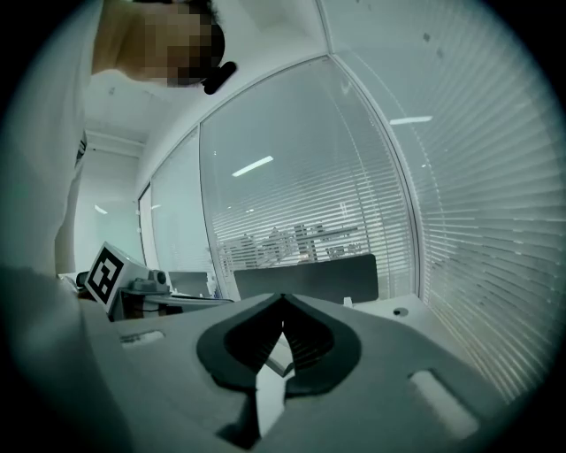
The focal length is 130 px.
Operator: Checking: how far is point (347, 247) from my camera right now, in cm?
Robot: 58.8 cm.
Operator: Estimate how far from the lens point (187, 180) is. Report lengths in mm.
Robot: 1015 mm.
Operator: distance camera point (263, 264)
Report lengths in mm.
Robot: 738 mm.
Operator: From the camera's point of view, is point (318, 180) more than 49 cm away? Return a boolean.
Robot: True
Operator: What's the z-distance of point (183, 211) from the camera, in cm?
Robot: 102.3 cm.
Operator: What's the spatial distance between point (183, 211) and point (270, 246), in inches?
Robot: 35.2 in.
